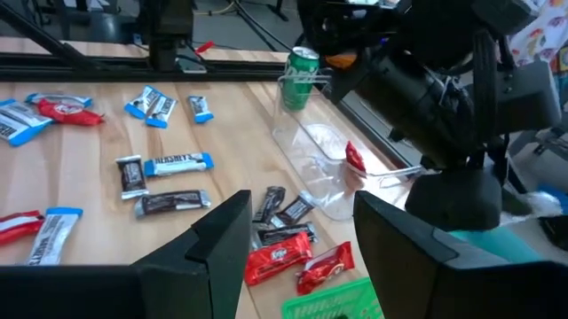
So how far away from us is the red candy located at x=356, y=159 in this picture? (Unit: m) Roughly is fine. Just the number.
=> 0.51
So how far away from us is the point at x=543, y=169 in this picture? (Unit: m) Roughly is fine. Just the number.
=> 2.50
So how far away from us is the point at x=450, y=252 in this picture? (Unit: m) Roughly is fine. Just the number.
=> 0.06
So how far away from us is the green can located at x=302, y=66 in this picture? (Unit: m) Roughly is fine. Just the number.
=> 0.56
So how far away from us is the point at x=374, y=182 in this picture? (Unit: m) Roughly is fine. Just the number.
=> 0.51
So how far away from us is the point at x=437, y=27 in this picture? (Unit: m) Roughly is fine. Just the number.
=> 0.20
